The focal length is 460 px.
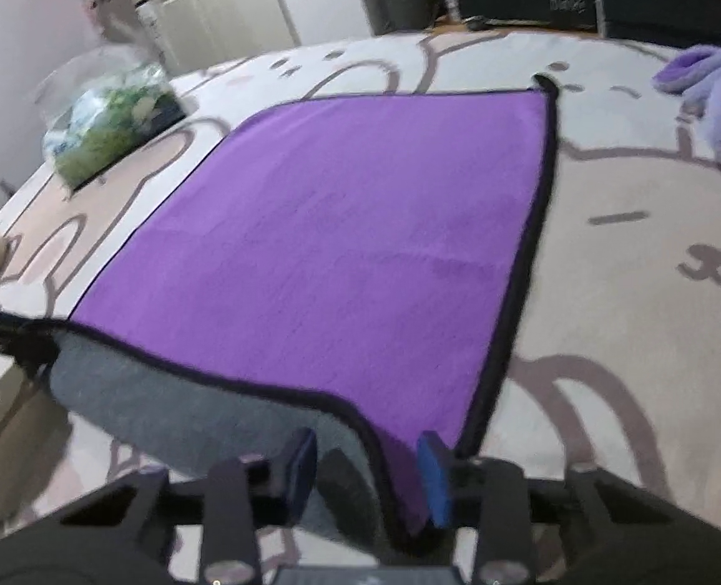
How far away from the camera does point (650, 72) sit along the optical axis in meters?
0.316

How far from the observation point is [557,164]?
0.260 meters

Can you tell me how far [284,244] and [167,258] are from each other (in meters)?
0.092

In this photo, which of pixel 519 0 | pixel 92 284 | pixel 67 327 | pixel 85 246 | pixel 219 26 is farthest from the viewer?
pixel 219 26

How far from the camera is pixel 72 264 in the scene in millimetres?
359

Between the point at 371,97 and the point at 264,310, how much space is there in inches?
9.08

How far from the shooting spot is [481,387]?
17.8 cm

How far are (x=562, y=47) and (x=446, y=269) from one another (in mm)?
316

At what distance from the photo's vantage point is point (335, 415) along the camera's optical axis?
165 mm

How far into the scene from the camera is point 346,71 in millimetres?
446

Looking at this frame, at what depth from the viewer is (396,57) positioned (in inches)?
17.30

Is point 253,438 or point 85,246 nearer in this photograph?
point 253,438

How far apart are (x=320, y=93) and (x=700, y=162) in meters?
0.336

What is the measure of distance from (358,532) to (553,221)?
181 mm

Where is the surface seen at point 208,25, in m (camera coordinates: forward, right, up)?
(2.218, -0.855, 1.532)

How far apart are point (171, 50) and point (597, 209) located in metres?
2.974

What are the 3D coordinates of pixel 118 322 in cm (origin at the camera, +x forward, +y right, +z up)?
(27.1, -15.6, -1.6)

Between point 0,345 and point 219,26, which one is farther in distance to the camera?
point 219,26

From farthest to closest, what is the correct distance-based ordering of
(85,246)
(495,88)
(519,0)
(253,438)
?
(519,0), (85,246), (495,88), (253,438)

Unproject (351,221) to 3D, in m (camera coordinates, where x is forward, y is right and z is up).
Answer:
(0.268, -0.005, 0.041)

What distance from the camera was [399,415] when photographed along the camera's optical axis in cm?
18.0

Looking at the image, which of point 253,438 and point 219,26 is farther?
point 219,26

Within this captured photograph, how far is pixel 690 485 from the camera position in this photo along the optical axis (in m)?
0.127
